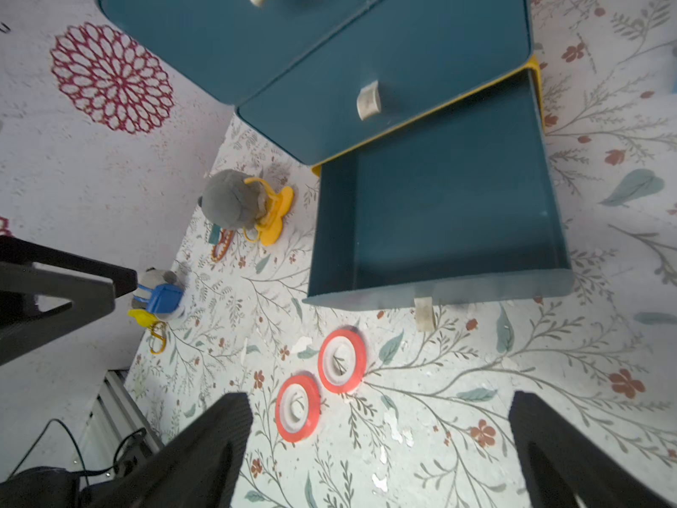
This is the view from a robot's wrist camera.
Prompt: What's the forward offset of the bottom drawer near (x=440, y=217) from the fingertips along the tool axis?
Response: 181 mm

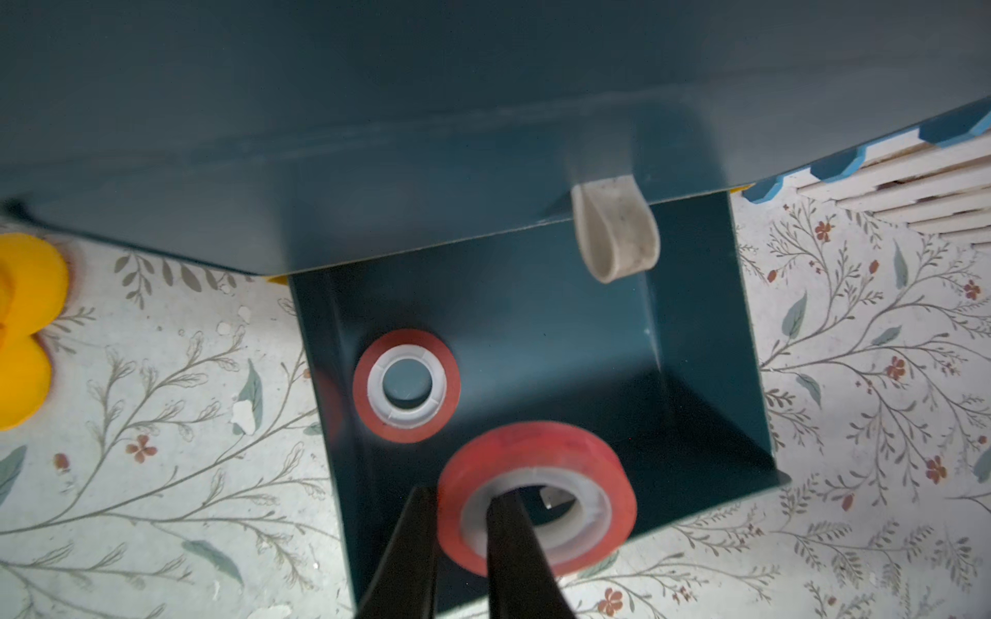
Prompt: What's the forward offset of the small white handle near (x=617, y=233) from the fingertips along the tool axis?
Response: 11 mm

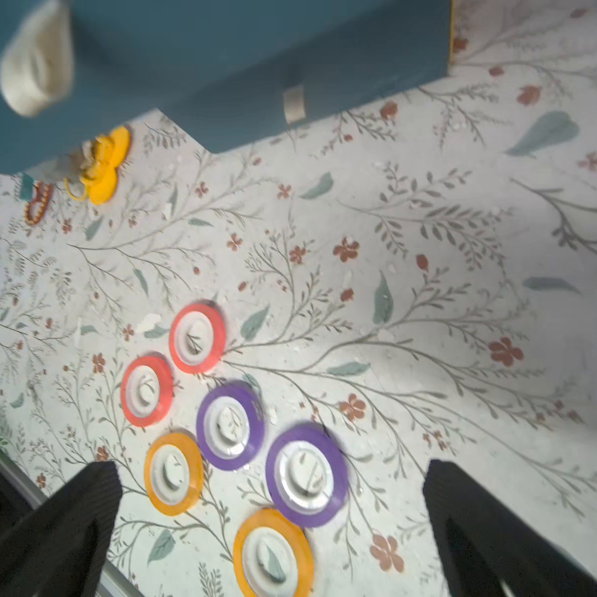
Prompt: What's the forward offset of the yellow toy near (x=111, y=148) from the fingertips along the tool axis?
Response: 329 mm

